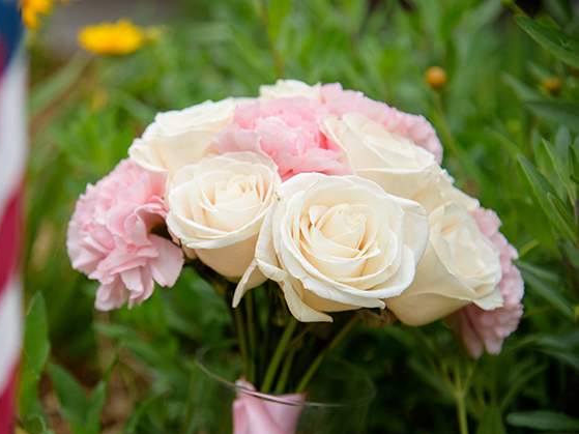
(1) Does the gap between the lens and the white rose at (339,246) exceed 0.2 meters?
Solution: Yes.
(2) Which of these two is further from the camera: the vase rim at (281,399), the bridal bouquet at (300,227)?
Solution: vase rim
